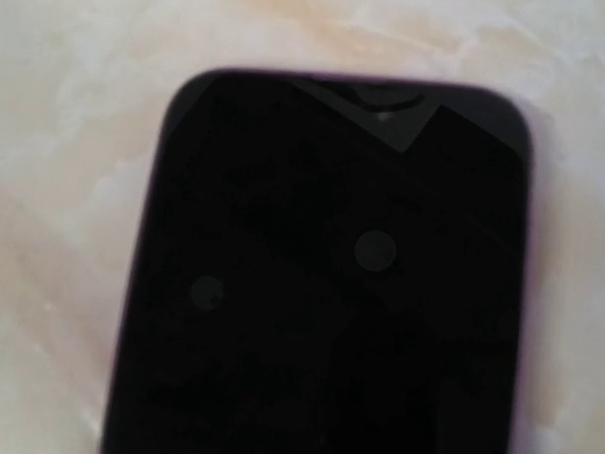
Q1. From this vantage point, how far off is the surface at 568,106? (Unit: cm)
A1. 11.6

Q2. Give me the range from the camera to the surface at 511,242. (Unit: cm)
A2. 10.0

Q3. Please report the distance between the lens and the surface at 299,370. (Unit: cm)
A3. 9.9

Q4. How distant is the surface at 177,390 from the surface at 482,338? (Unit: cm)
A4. 5.3

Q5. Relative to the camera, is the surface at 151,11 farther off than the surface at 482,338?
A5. yes

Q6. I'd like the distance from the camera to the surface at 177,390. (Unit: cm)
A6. 10.1

